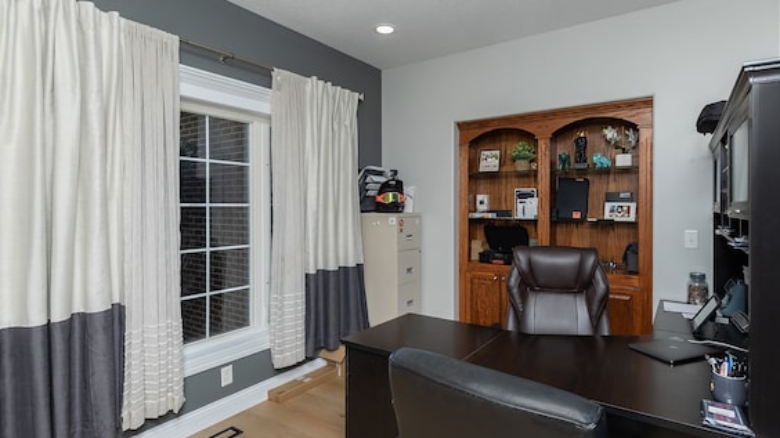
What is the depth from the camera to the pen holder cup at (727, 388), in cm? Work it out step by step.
Edges: (711, 390), (747, 390)
Real span across the view ≈ 10.4 cm
Span in pixels = 747 − 711 = 36 px
Focal length ≈ 430 px
Distance from the camera = focal length × real span ÷ span in pixels = 430 × 10.4 ÷ 36 = 124.2 cm
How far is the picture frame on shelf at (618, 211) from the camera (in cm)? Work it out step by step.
Edges: (603, 211), (636, 212)
Real span across the view ≈ 24.9 cm
Span in pixels = √((636 − 603)² + (212 − 211)²) = 33 px
Distance from the camera = focal length × real span ÷ span in pixels = 430 × 24.9 ÷ 33 = 324.5 cm
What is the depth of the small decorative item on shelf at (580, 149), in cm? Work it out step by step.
Edges: (580, 130), (580, 168)
Real span across the view ≈ 30.3 cm
Span in pixels = 168 − 130 = 38 px
Distance from the camera = focal length × real span ÷ span in pixels = 430 × 30.3 ÷ 38 = 342.9 cm
